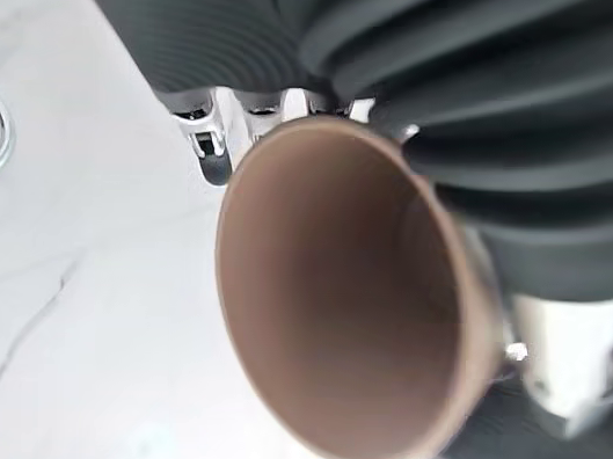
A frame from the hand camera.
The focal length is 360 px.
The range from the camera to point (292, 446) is 62.8 cm.
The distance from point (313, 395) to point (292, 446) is 61.4 cm.
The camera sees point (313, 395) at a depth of 11.5 cm.
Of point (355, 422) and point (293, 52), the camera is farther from point (355, 422).
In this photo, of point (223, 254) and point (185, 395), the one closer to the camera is point (223, 254).
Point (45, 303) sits 56.5 cm from the camera.
